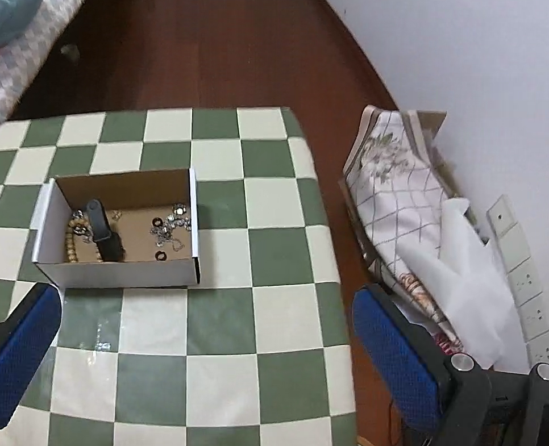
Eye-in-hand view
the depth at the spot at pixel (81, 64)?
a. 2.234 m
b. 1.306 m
b
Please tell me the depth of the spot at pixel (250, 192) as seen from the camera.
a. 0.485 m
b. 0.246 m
a
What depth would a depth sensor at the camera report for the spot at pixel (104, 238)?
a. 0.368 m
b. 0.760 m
a
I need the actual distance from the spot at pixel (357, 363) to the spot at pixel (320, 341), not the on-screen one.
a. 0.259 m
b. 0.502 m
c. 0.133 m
b
